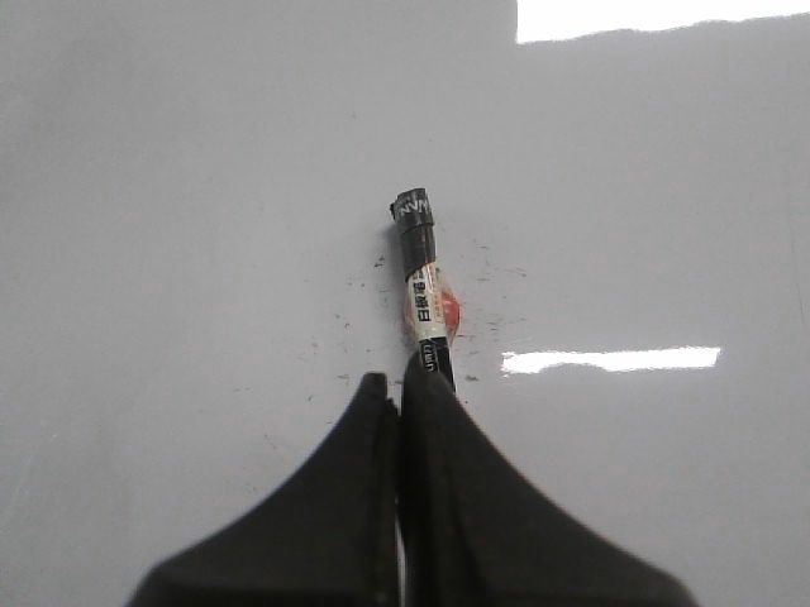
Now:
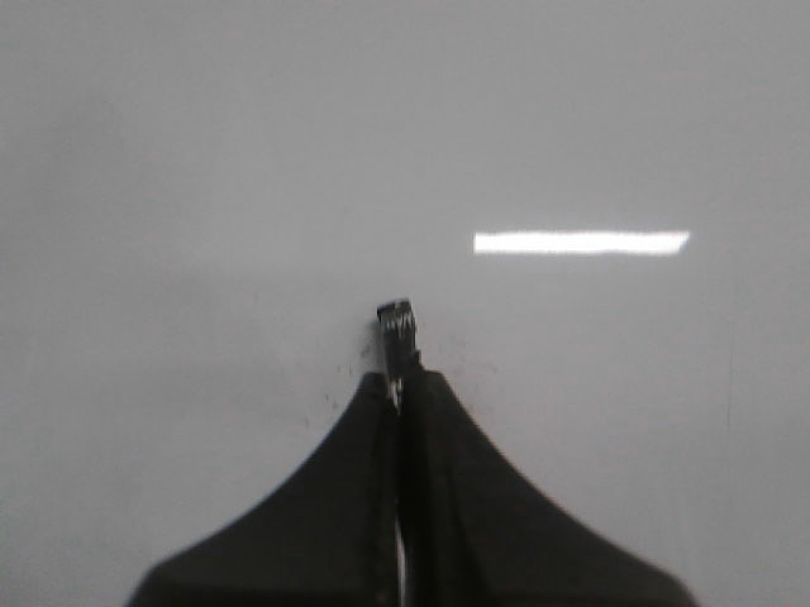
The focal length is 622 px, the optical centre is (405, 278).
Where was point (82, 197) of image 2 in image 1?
[88, 125]
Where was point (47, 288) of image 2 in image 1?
[44, 216]
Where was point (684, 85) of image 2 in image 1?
out of view
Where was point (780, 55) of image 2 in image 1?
out of view
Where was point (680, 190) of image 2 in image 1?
[706, 74]
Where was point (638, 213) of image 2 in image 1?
[664, 99]
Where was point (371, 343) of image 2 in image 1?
[386, 254]
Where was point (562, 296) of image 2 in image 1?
[592, 190]
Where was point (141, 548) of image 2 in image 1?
[122, 503]
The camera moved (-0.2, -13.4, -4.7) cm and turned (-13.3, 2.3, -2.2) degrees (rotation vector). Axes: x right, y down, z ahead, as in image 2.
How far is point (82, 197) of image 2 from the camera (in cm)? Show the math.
Match in image 1: (88, 125)
Lens distortion: small
Without the rotation = (88, 125) rotated by (13.3, -2.3, 2.2) degrees = (33, -61)
Shift in y = -61 - 197 = -258 px
Pixels from centre = -61 - 278 = -339 px
Depth = (focal length * move down - pixels from centre * move ahead) / shift = (622 * (-13.4) - (-339) * (-4.7)) / (-258) = (-8334.8 - 1593.3) / (-258) = -9928.1 / (-258) = 38.5 cm
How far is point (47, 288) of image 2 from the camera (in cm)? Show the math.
Match in image 1: (44, 216)
Lens distortion: small
Without the rotation = (44, 216) rotated by (13.3, -2.3, 2.2) degrees = (-6, 44)
Shift in y = 44 - 288 = -244 px
Pixels from centre = 44 - 278 = -234 px
Depth = (focal length * move down - pixels from centre * move ahead) / shift = (622 * (-13.4) - (-234) * (-4.7)) / (-244) = (-8334.8 - 1099.8) / (-244) = -9434.6 / (-244) = 38.7 cm
